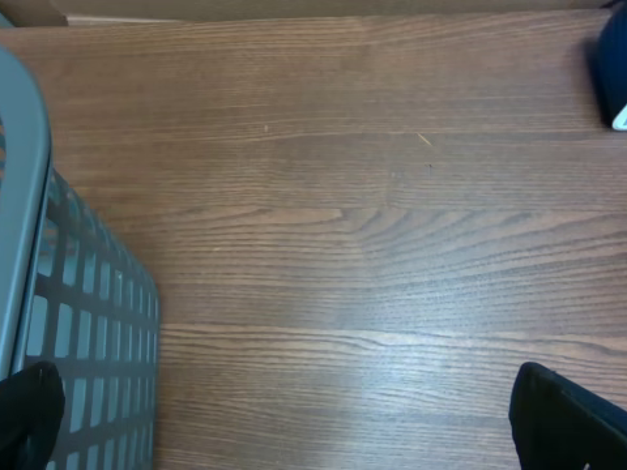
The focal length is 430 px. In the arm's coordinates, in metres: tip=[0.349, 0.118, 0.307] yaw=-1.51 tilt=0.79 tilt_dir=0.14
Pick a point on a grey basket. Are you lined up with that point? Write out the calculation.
Grey basket: pixel (7, 286)
Spot straight below the gripper: (306, 384)
Gap right in the picture: about -0.099 m
Gap up in the picture: about 0.031 m
Picture right, in the arm's axes = (cos(yaw), sin(yaw)) = (cos(-1.51), sin(-1.51)) = (0.061, -0.998)
Picture up, in the arm's axes = (-sin(yaw), cos(yaw)) = (0.998, 0.061)
Move = gap right * picture right + gap up * picture up = -0.099 * (0.061, -0.998) + 0.031 * (0.998, 0.061) = (0.025, 0.101) m
Target = tip + move = (0.349, 0.118) + (0.025, 0.101) = (0.374, 0.219) m
Length of the move = sqrt(0.025^2 + 0.101^2) = 0.104 m
Lined up (within 0.02 m)? 0.104 >= 0.02, so no
